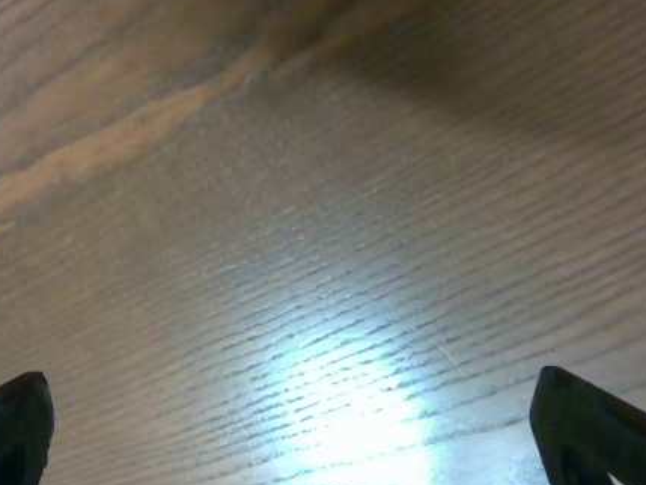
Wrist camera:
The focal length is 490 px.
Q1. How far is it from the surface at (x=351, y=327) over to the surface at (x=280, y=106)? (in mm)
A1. 95 millimeters

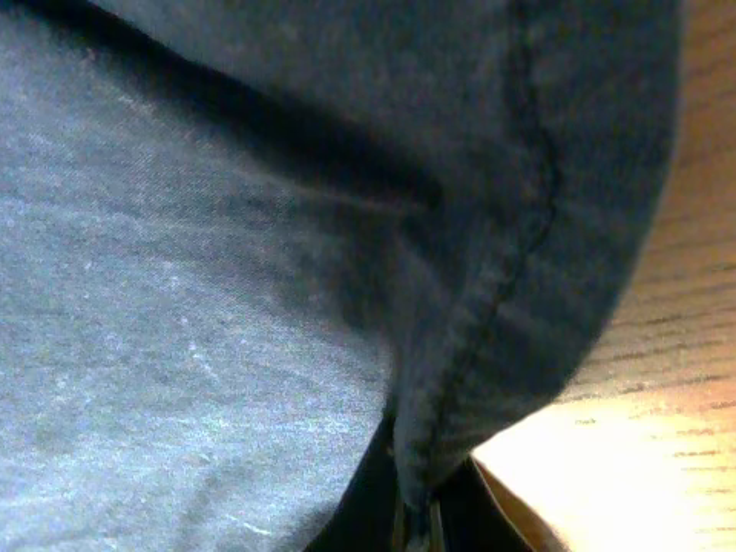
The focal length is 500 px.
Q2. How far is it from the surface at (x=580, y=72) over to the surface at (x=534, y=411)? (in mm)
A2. 56 millimeters

